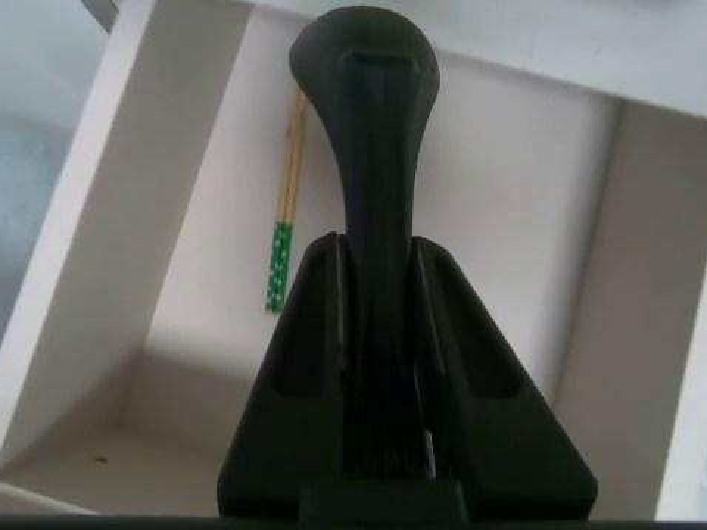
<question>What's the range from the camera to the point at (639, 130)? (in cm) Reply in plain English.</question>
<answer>Relative to the camera, the point at (639, 130) sits at a depth of 35.5 centimetres.</answer>
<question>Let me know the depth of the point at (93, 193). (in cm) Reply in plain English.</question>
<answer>Seen from the camera, the point at (93, 193) lies at a depth of 24.7 centimetres.</answer>
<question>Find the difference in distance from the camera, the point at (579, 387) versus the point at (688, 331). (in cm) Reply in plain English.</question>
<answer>The difference in camera distance, the point at (579, 387) minus the point at (688, 331), is 9.4 centimetres.</answer>
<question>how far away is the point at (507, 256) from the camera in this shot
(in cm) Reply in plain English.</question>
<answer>Measured from the camera, the point at (507, 256) is 38.2 centimetres away.</answer>
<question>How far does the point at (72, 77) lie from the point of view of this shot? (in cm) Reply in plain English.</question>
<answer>From where the picture was taken, the point at (72, 77) is about 41.6 centimetres away.</answer>
